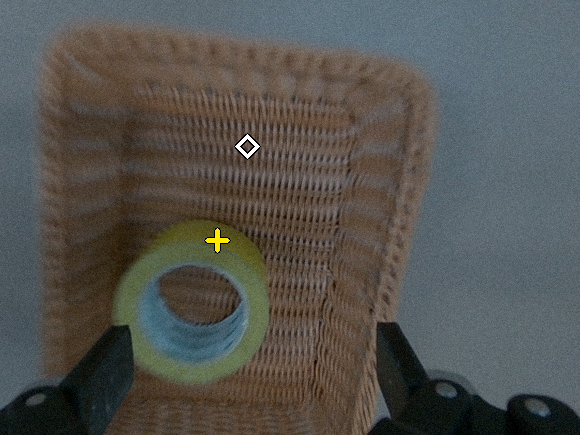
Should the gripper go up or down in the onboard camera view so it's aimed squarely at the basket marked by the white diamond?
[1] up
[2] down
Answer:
1
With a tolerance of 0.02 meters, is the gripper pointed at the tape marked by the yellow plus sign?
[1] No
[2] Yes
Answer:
1
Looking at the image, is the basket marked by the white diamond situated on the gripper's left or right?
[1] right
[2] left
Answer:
2
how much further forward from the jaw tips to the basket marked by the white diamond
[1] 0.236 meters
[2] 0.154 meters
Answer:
2
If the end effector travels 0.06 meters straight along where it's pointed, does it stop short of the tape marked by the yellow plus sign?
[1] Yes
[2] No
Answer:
1
